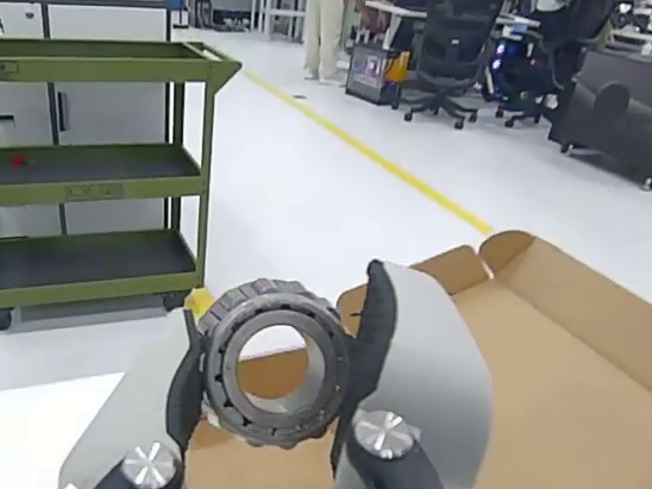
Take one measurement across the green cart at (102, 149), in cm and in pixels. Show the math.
True span ≈ 69.6 cm
Edge pixels: (88, 40), (121, 297)
Span in pixels = √((121 − 88)² + (297 − 40)²) = 259 px
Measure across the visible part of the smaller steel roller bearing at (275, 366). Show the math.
True span ≈ 3.7 cm
Edge pixels: (269, 278), (282, 446)
Span in pixels = √((282 − 269)² + (446 − 278)²) = 169 px
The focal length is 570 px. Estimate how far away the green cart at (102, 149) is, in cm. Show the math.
Depth = focal length × true span ÷ span in pixels = 570 × 69.6 ÷ 259 = 153.2 cm
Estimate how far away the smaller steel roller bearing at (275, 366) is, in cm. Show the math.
Depth = focal length × true span ÷ span in pixels = 570 × 3.7 ÷ 169 = 12.5 cm
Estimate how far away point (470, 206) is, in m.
2.59
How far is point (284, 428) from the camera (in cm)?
12.6
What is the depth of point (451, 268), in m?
0.60
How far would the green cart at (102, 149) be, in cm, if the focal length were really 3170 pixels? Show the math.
Depth = focal length × true span ÷ span in pixels = 3170 × 69.6 ÷ 259 = 851.9 cm
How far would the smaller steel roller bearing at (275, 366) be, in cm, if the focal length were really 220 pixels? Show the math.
Depth = focal length × true span ÷ span in pixels = 220 × 3.7 ÷ 169 = 4.8 cm
